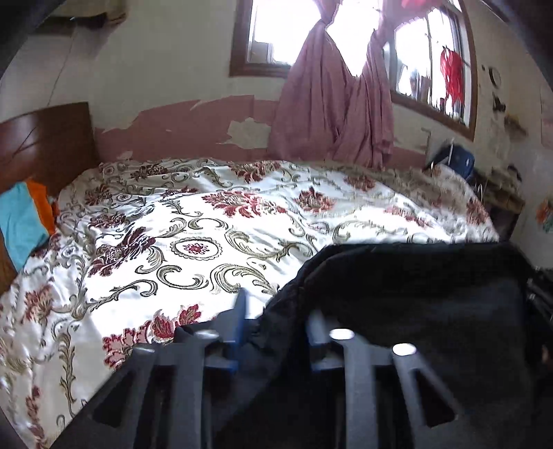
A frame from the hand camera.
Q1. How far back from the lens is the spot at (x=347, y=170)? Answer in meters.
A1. Somewhere near 0.940 m.

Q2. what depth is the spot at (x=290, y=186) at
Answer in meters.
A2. Its depth is about 0.723 m.

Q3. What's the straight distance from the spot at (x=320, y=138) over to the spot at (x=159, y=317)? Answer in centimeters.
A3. My estimate is 103.3 cm.

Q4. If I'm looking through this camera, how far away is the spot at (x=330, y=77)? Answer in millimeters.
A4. Roughly 787 mm from the viewpoint.

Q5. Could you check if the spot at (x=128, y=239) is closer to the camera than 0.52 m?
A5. Yes

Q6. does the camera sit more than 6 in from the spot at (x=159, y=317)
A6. Yes

